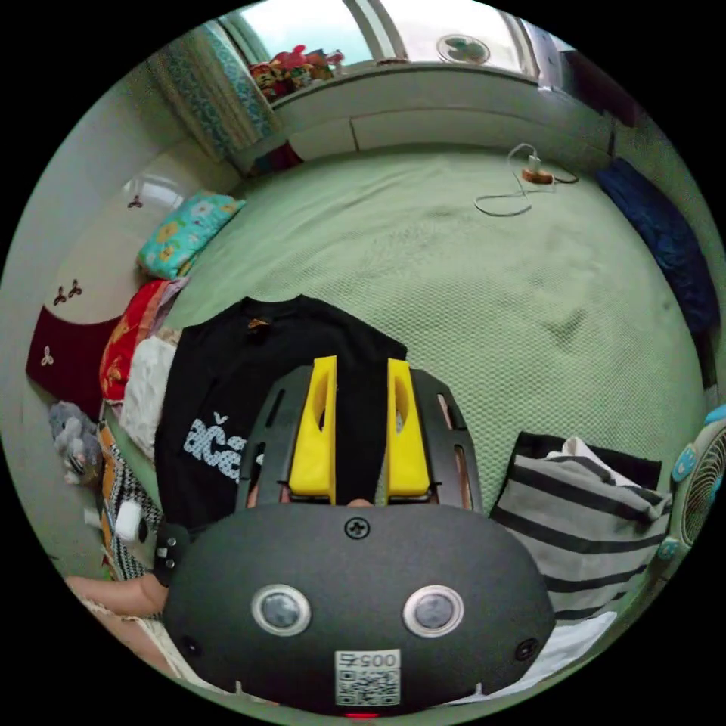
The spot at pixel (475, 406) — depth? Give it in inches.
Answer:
Around 8.8in.
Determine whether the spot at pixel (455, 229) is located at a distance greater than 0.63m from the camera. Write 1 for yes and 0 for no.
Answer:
0
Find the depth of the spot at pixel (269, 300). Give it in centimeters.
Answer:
Its depth is about 39.4cm.
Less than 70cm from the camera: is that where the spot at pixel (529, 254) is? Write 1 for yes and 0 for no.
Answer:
1
